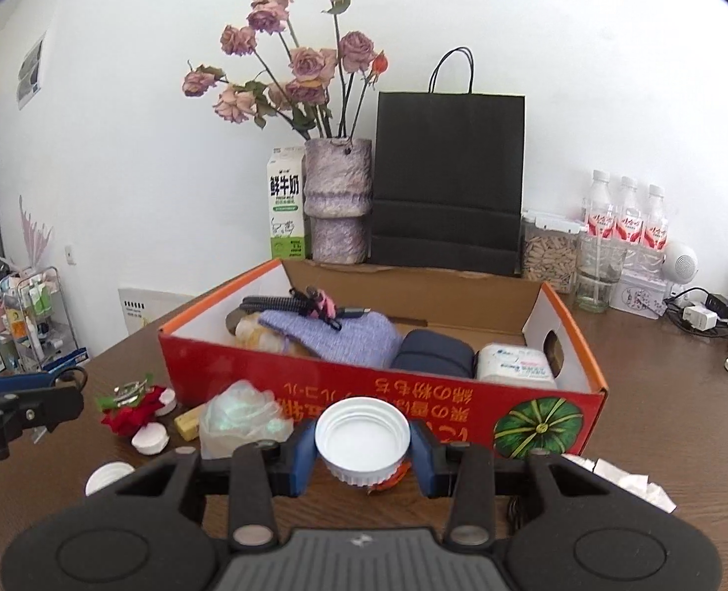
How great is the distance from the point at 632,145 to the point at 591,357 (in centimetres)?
57.9

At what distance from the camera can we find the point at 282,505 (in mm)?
196

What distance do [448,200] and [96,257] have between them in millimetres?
1285

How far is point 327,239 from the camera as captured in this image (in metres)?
0.695

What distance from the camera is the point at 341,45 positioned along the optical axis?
49.3cm

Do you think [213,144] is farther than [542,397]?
Yes

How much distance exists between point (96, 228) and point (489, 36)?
1.356 m

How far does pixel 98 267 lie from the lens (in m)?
1.152

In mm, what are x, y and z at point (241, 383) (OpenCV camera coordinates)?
(-80, 56, 225)

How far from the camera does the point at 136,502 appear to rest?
5.3 centimetres

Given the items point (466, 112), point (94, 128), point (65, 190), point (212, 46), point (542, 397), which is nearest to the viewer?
point (542, 397)

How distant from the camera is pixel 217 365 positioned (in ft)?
0.824

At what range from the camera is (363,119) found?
687 millimetres

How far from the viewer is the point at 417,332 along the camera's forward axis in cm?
34.7

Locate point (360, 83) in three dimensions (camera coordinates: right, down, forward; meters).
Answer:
(-0.006, -0.416, 0.634)

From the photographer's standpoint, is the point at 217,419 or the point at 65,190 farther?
the point at 65,190

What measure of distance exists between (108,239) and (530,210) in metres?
1.303

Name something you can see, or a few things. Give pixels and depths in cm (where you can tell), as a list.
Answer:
- red cardboard box (412, 394): 21.6 cm
- crumpled plastic bag (244, 418): 19.6 cm
- larger cap (107, 475)
- tissue (620, 480)
- red flower (132, 413): 23.1 cm
- yellow block (187, 421): 25.1 cm
